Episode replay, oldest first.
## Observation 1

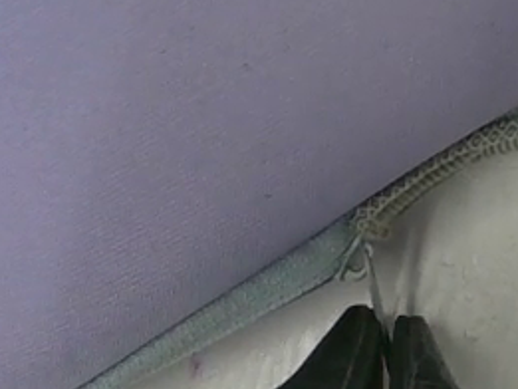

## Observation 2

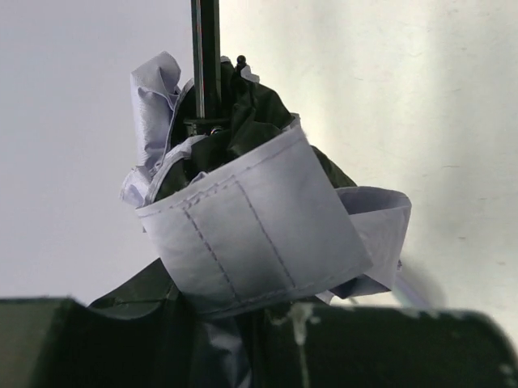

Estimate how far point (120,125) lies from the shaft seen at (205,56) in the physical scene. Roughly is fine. Just about 50 cm.
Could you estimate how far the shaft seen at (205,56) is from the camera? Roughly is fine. The camera is 12 cm from the shaft seen at (205,56).
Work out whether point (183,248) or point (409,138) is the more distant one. Point (409,138), by depth.
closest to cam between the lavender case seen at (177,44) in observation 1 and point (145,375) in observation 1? The lavender case seen at (177,44) in observation 1 is nearer the lens.
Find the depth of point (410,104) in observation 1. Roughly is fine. That's 12 cm.
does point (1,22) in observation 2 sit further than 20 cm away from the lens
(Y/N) Y.
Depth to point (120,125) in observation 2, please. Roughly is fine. 56 cm or so.
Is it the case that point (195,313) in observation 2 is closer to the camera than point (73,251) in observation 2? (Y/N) Y.
